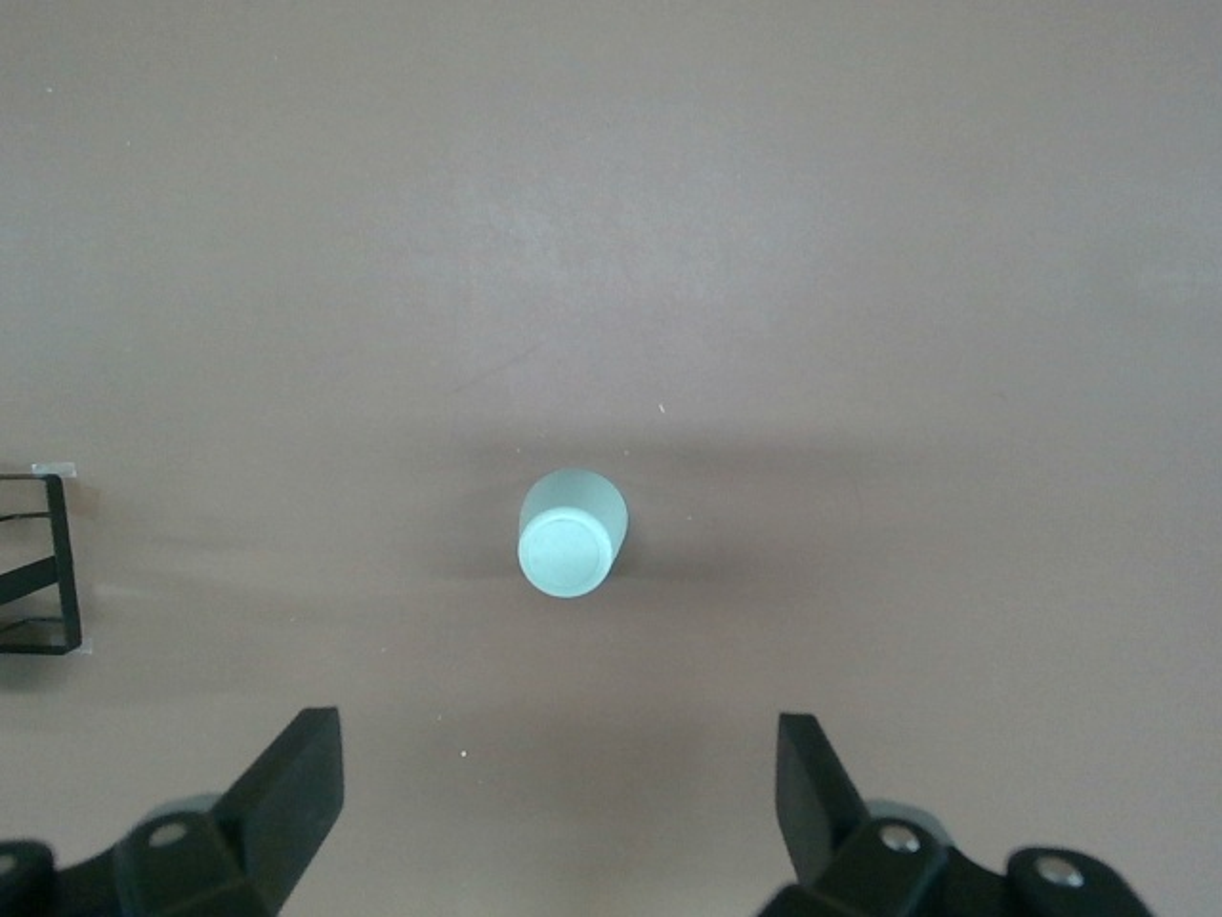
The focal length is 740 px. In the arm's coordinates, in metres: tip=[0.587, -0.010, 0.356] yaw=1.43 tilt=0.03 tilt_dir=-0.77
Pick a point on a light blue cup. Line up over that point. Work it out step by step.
Light blue cup: pixel (575, 514)
Spot straight below the gripper: (602, 478)
Gap right in the image ≈ -0.015 m
Gap up in the image ≈ -0.010 m
Image right, in the arm's axes = (cos(yaw), sin(yaw)) = (cos(1.43), sin(1.43)) = (0.140, 0.990)
Image up, in the arm's axes = (-sin(yaw), cos(yaw)) = (-0.990, 0.140)
Move = gap right × image right + gap up × image up = -0.015 × (0.140, 0.990) + (-0.010) × (-0.990, 0.140) = (0.008, -0.016) m
Target = tip + move = (0.587, -0.010) + (0.008, -0.016) = (0.595, -0.026) m
Length of the move = √(0.008² + (-0.016)²) = 0.018 m
Lined up already (within 0.02 m)? 0.018 < 0.02, so yes
